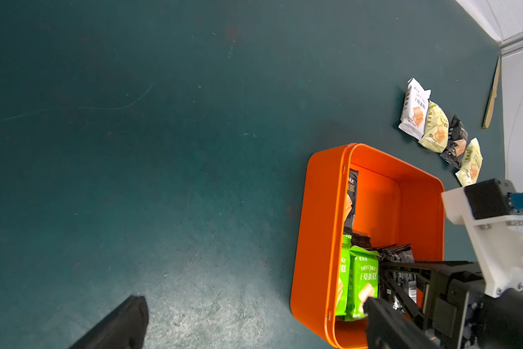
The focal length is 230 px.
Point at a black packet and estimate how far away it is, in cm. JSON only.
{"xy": [452, 154], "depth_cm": 41.1}
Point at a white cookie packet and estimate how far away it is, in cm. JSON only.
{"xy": [415, 104], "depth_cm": 35.9}
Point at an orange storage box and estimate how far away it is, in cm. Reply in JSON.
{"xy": [400, 211], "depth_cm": 32.9}
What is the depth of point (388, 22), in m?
0.362
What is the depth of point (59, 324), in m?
0.158
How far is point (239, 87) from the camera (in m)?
0.233
